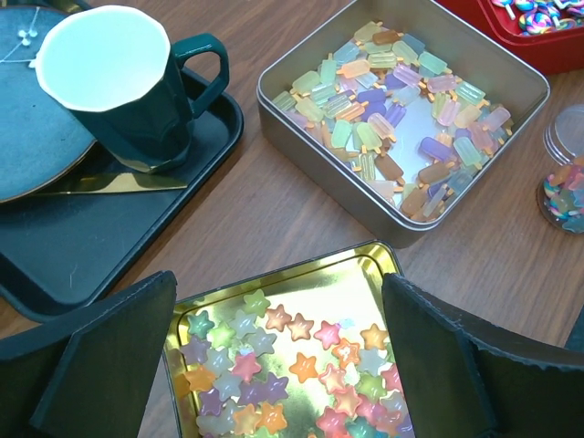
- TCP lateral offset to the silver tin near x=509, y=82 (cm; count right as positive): 20.1
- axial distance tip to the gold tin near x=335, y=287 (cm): 7.1
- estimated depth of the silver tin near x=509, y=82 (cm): 31.7
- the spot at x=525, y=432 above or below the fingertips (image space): below
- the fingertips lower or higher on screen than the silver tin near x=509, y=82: lower
